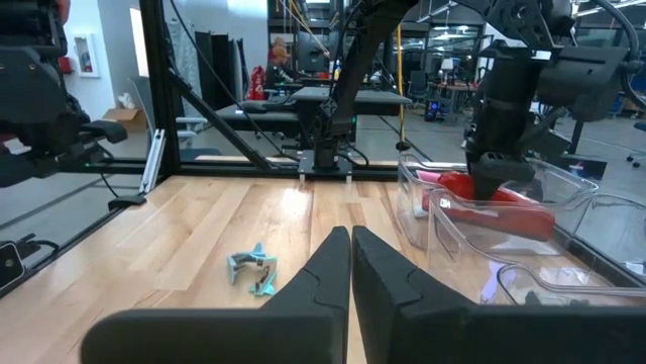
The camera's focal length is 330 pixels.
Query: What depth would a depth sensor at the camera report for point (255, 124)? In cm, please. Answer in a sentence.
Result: Point (255, 124) sits about 122 centimeters away.
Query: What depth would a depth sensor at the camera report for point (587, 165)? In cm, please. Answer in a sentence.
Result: Point (587, 165) sits about 350 centimeters away.
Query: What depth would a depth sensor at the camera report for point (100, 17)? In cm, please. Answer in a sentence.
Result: Point (100, 17) sits about 454 centimeters away.
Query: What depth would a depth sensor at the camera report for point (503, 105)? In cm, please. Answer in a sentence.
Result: Point (503, 105) sits about 41 centimeters away.
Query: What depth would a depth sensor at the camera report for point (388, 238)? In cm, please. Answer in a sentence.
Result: Point (388, 238) sits about 51 centimeters away.
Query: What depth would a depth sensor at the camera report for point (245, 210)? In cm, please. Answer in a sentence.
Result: Point (245, 210) sits about 59 centimeters away.
